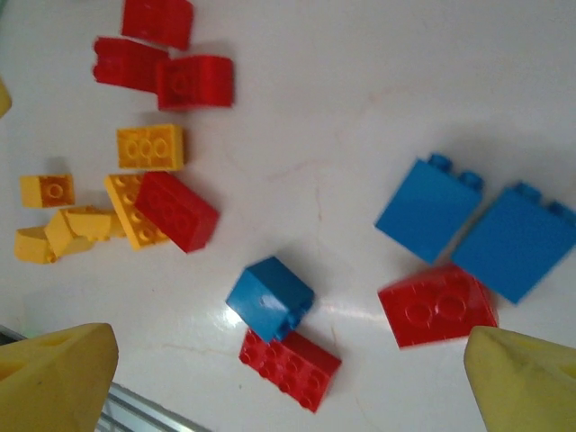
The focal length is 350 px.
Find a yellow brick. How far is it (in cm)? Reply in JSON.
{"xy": [150, 148], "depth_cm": 25.9}
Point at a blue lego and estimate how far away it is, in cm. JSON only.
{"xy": [433, 202], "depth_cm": 15.6}
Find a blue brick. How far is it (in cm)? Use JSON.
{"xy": [518, 240], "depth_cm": 14.2}
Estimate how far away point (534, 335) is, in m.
0.171
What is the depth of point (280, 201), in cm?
23.4
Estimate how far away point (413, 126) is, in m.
0.186
